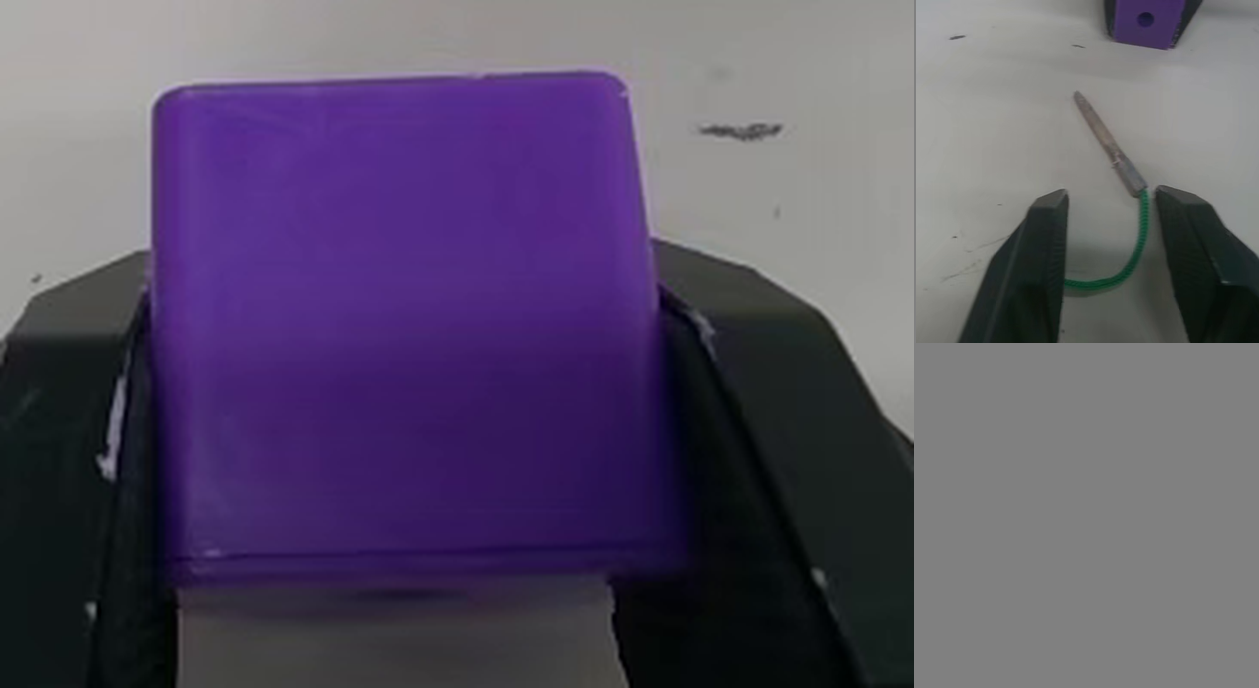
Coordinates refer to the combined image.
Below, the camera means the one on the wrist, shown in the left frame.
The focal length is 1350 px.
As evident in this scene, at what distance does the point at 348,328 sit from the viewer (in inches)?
3.01

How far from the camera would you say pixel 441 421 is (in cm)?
7.6

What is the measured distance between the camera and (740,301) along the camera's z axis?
3.23 inches

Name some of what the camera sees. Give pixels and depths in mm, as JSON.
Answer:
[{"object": "smooth purple block", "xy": [410, 315], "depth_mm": 77}]

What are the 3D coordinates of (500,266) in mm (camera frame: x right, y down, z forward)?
(2, -5, 78)

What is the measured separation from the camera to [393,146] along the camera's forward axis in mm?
79

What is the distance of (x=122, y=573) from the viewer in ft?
0.215

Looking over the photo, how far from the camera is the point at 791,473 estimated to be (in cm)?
7.0

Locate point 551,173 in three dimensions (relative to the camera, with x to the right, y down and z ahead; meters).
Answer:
(0.005, -0.010, 0.080)

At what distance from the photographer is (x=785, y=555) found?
0.067m

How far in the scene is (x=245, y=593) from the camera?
0.247 feet
